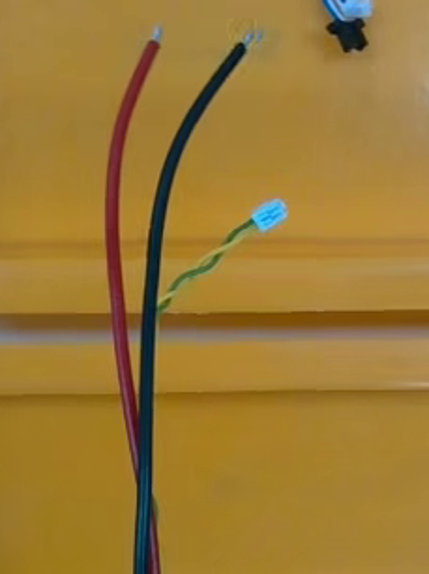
> Depth estimate for the point at (x=128, y=297), please. No need to be exact. Write numbers in words.
twenty-one centimetres
> What distance separates the point at (x=283, y=524) from the camera? No need to be exact. Write numbers in words.
twenty-eight centimetres
> Give me the depth of the point at (x=416, y=94). No need to be exact. Write numbers in words.
twenty-seven centimetres
> Tell me how far into the scene the point at (x=321, y=132) sits, measured from the camera. No need to be exact. Write numbers in words.
twenty-seven centimetres
> So how far is the point at (x=321, y=132) from the point at (x=414, y=115)? No need to be exact. Write numbers in words.
three centimetres
> How much is the distance from the point at (x=128, y=297) to the point at (x=283, y=524)? No need to be exact. Write numbers in words.
twelve centimetres
